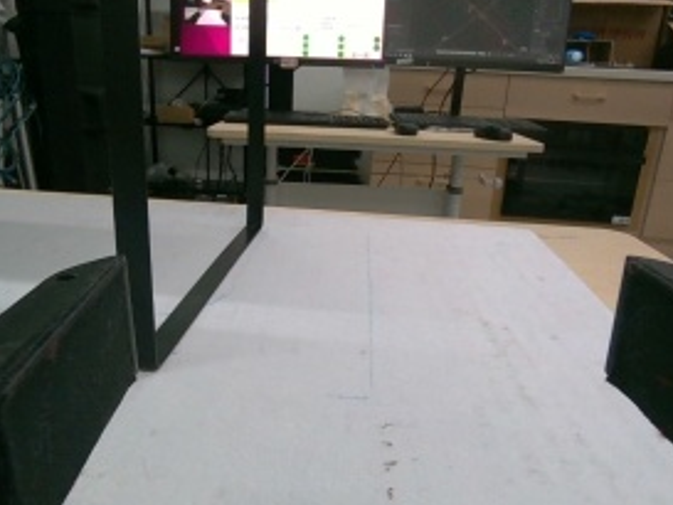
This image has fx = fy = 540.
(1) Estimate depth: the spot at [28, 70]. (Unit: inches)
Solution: About 87.2 in
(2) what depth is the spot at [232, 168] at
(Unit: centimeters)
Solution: About 323.1 cm
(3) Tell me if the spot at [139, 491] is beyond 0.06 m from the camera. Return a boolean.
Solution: True
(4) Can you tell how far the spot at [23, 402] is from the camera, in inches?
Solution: About 2.4 in
